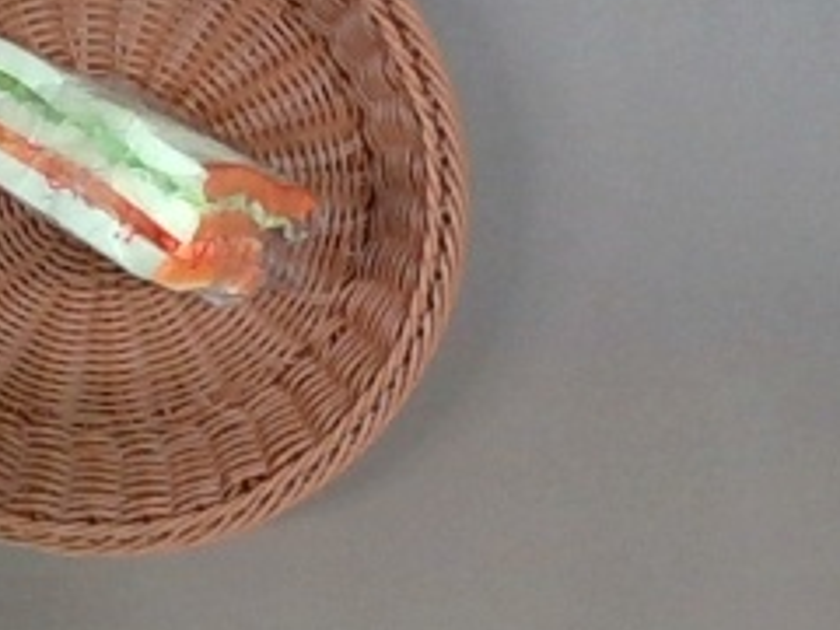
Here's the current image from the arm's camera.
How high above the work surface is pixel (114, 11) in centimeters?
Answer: Roughly 1.6 cm
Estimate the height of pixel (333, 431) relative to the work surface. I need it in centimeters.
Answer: Roughly 4.9 cm
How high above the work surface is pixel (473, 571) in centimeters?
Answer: Roughly 0.0 cm
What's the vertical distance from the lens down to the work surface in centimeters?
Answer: Roughly 58.0 cm
